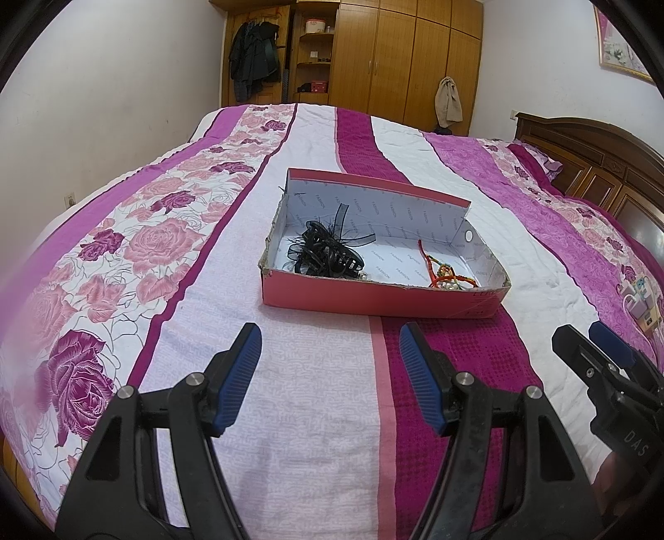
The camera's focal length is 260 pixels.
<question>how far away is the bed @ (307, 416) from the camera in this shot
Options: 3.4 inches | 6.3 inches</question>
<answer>6.3 inches</answer>
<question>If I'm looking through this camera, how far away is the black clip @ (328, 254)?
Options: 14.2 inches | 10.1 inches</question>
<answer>10.1 inches</answer>
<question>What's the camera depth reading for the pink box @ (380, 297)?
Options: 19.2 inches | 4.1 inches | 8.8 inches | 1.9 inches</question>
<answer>8.8 inches</answer>
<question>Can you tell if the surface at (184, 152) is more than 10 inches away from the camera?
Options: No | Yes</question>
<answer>Yes</answer>
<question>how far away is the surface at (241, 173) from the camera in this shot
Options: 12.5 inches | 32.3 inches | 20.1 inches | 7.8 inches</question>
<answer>20.1 inches</answer>
